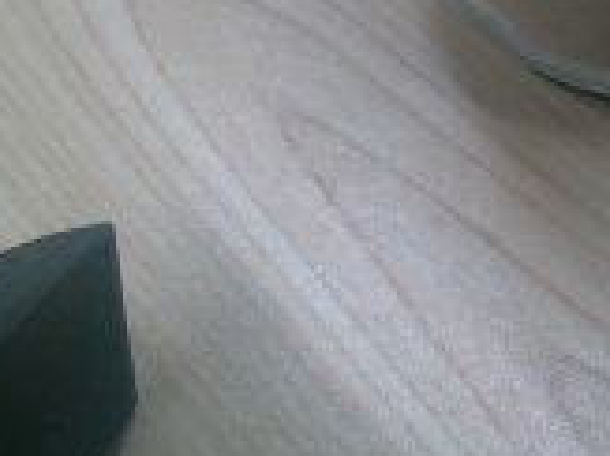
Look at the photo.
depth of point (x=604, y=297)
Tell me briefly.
11 cm from the camera.
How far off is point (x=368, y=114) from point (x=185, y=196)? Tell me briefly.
Close to 3 cm.
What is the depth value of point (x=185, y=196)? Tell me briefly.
12 cm or so.
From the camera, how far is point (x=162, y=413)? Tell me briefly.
Close to 11 cm.
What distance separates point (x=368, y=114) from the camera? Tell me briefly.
12 cm or so.
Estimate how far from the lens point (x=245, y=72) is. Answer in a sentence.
It's 13 cm away.
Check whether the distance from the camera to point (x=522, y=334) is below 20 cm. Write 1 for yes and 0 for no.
1
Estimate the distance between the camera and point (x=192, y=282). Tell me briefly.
Estimated at 12 cm.
